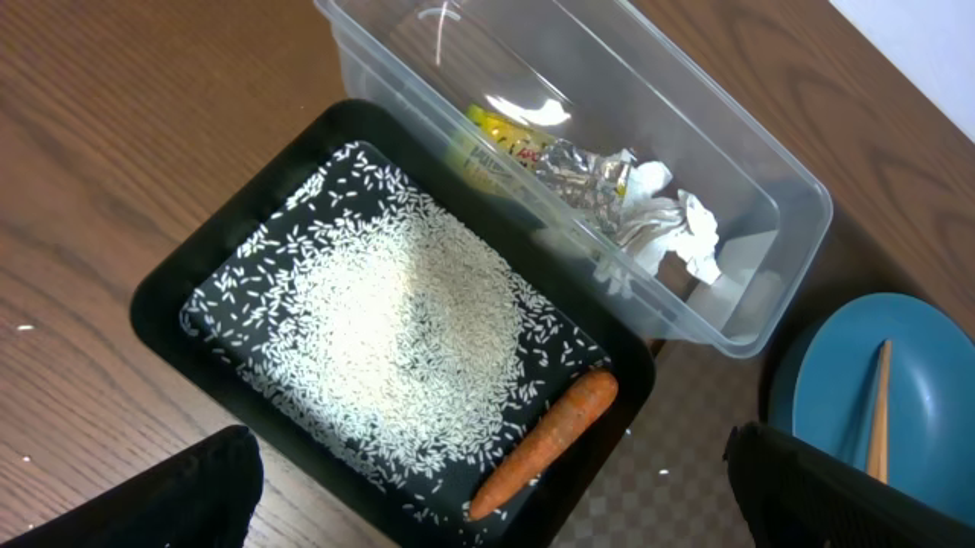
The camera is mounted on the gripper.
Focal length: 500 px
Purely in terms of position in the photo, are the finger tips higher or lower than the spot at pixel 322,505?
higher

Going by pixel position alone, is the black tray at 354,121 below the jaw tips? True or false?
false

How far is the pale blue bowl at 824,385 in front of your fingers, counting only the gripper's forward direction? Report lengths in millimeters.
246 mm

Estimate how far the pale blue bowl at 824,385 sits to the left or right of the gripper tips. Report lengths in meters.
right by 0.27 m

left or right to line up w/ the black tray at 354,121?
left

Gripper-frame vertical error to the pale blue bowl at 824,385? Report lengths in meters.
down by 0.18 m

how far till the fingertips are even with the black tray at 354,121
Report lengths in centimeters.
26 cm

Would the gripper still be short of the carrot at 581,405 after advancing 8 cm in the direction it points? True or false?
true

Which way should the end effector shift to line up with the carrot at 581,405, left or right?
right

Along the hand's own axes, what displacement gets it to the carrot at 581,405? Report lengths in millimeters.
right by 59 mm, then down by 145 mm, then forward by 180 mm

